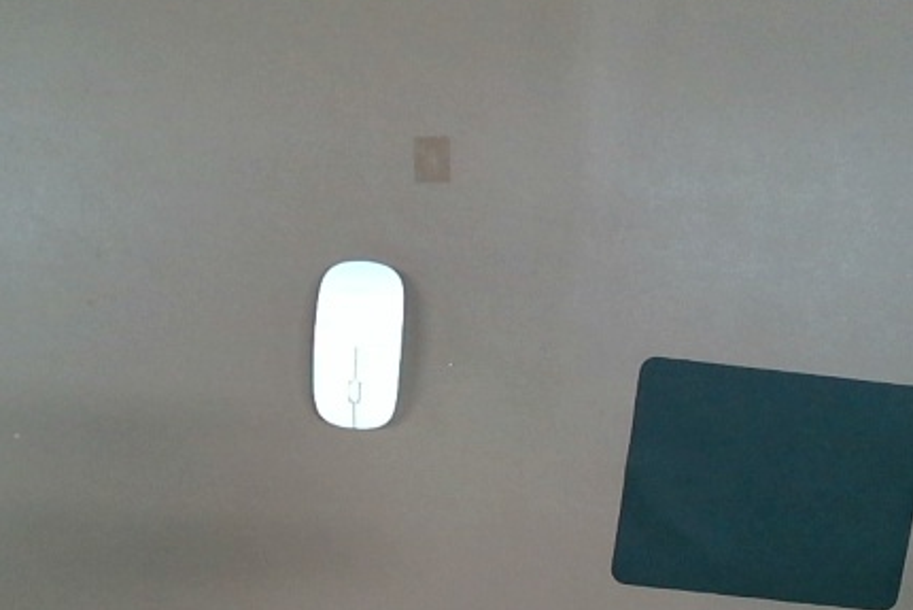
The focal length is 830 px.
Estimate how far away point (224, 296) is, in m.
0.559
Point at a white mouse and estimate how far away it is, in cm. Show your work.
Pixel: (359, 313)
Endpoints: (353, 428), (362, 263)
Apparent size = √((362 - 353)² + (428 - 263)²) = 165 px
True size ≈ 11.2 cm
Depth = focal length × true size / apparent size = 830 × 11.2 / 165 = 56.3 cm
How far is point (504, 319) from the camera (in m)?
0.559
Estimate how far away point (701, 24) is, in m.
0.528
